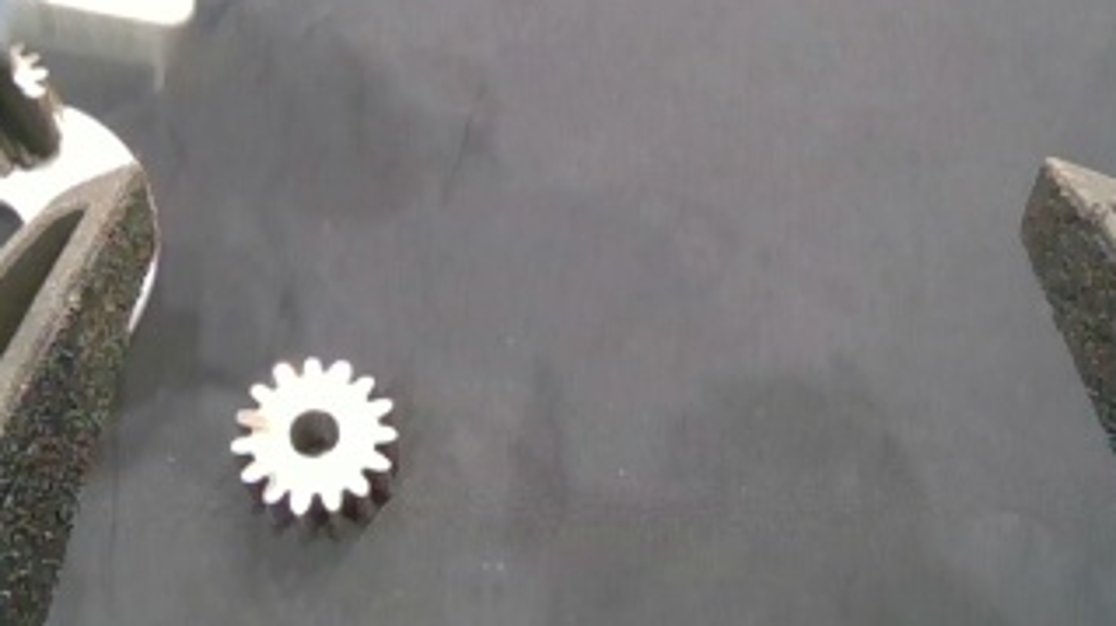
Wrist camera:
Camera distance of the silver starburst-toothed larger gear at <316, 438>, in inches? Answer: Around 14.3 inches
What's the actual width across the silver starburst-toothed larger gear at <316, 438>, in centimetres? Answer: Around 4.8 centimetres
